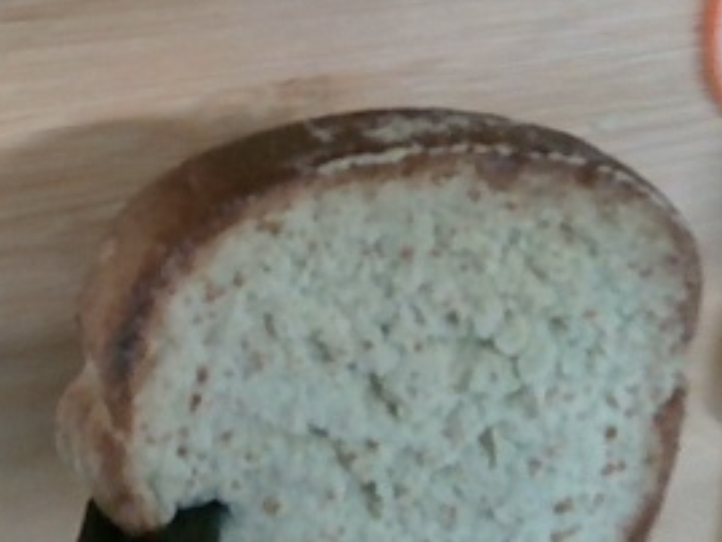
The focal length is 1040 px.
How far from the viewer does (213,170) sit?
0.484 feet

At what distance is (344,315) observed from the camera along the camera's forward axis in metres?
0.150

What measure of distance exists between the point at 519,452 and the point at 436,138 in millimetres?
56

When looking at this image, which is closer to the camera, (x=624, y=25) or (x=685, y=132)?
(x=624, y=25)

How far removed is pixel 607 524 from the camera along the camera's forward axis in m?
0.191

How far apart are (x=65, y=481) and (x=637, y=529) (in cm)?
10.8

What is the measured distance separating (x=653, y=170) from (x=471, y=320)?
0.334 ft

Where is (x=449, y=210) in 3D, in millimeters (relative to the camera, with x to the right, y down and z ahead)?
(12, -9, 150)

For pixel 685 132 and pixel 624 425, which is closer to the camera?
pixel 624 425

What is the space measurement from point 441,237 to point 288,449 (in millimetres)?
38

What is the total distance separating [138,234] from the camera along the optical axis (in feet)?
0.475

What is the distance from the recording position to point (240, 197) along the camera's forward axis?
0.139m

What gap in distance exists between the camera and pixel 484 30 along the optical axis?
0.206 meters

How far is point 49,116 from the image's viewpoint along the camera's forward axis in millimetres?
173

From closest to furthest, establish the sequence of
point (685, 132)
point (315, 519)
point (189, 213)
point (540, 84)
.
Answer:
point (189, 213), point (315, 519), point (540, 84), point (685, 132)

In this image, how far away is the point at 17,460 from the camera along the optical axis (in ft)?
0.654

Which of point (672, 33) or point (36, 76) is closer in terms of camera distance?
point (36, 76)

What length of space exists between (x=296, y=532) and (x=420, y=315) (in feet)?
0.127

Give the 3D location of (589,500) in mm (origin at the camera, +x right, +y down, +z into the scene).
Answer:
(38, 39, 186)

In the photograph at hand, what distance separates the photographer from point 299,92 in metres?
0.193

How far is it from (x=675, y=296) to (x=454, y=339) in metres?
0.041

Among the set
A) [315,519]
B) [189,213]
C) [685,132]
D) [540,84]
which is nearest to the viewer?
[189,213]

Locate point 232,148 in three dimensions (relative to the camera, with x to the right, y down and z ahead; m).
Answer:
(-0.019, -0.018, 0.153)
